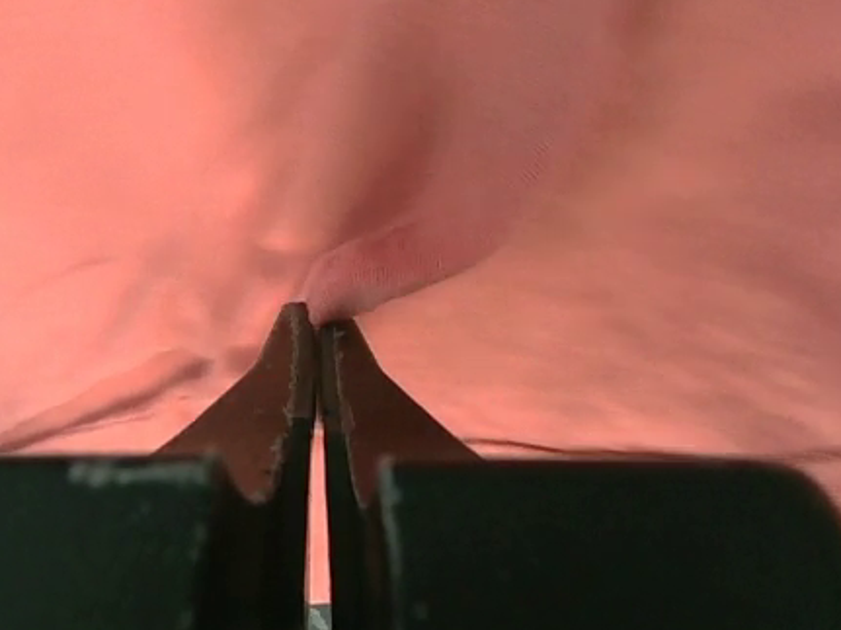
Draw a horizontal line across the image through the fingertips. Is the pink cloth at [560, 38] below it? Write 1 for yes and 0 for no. 0
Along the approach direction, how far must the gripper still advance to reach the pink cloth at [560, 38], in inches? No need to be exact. around 1 inch
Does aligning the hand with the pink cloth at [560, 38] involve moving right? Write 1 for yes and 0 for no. 1
